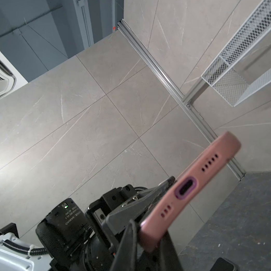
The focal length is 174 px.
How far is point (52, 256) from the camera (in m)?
0.224
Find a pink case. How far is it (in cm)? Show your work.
Pixel: (194, 177)
Opposite edges: (142, 241), (233, 135)
Span in the image = √((233 - 142)² + (241 - 135)²) = 140 px
Actual span ≈ 6.7 cm
Distance = focal length · actual span / span in the image = 174 · 6.7 / 140 = 8.3 cm
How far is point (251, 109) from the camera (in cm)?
60.7
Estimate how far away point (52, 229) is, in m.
0.232
